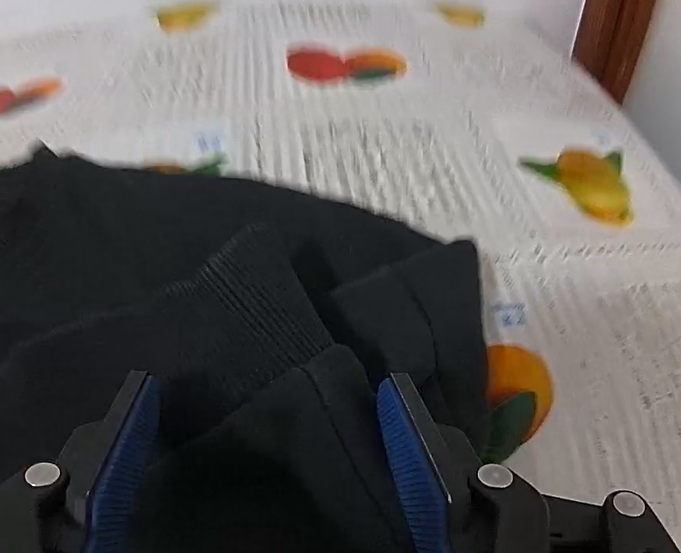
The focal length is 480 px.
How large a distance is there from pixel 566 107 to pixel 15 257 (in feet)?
1.133

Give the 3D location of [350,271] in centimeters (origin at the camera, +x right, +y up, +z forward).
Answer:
(0.4, 0.2, 17.7)

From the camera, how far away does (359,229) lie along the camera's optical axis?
7.61 inches

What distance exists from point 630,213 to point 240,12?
13.00 inches

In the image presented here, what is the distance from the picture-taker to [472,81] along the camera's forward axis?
30.5cm

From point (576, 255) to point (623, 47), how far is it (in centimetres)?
35.1

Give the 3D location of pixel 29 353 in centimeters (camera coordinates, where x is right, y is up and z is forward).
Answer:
(-10.1, -2.7, 13.2)

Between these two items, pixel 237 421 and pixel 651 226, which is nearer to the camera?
pixel 237 421

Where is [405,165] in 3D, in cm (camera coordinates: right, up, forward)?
(3.4, 5.7, 24.2)

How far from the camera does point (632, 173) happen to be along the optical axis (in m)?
0.261

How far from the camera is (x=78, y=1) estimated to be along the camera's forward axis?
0.335 metres

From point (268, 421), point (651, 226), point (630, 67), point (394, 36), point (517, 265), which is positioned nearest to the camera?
point (268, 421)

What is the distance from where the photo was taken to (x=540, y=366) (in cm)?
17.6

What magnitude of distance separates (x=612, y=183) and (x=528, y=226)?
0.274 feet

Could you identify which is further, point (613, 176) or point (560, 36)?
point (560, 36)

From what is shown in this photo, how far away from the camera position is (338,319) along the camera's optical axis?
153 mm

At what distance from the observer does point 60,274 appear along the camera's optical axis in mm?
166

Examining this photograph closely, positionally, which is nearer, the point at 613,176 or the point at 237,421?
the point at 237,421

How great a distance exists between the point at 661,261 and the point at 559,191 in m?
0.070

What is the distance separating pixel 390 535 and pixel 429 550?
4.4 centimetres

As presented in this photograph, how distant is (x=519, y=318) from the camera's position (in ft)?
0.623

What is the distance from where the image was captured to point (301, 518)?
4.54 inches

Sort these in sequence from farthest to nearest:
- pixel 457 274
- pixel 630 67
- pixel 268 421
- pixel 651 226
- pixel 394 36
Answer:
1. pixel 630 67
2. pixel 394 36
3. pixel 651 226
4. pixel 457 274
5. pixel 268 421
